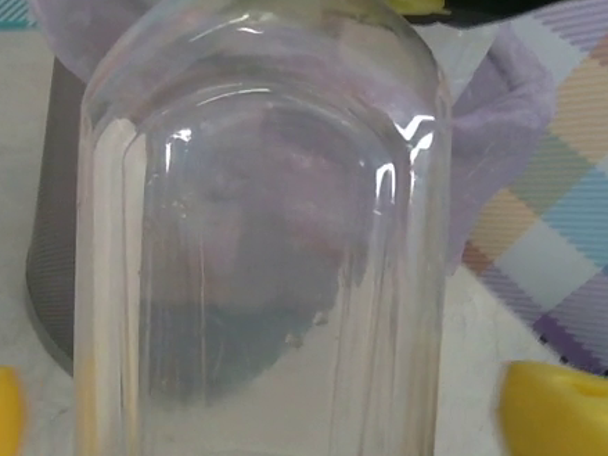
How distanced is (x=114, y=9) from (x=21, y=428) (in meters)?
0.137

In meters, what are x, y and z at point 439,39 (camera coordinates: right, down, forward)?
(0.047, -0.065, 0.188)

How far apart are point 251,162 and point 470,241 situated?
2.330ft

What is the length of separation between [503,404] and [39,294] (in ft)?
1.073

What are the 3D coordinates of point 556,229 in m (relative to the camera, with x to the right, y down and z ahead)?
(0.302, 0.001, 0.684)

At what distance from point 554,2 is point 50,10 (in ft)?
0.539

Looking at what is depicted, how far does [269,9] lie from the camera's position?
0.080 m

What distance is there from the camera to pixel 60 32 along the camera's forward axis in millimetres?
187

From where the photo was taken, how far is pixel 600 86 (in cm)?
61.1

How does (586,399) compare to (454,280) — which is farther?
(454,280)

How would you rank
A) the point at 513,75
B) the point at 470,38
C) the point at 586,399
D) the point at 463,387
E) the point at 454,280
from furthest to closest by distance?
1. the point at 454,280
2. the point at 463,387
3. the point at 513,75
4. the point at 470,38
5. the point at 586,399

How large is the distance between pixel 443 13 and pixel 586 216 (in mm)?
610

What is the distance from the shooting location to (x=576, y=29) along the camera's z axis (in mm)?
607

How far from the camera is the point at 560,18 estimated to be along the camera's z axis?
0.612 meters

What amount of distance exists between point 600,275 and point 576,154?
0.145m

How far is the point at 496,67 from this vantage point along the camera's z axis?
32.1 cm

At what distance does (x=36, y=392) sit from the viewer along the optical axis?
13.62 inches

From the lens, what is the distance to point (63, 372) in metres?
0.363

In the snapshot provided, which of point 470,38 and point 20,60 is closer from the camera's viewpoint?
point 470,38

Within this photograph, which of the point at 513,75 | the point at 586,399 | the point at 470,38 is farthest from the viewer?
the point at 513,75

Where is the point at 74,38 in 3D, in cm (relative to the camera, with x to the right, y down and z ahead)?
(-8.3, -6.9, 18.6)

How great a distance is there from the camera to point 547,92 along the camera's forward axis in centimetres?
28.8
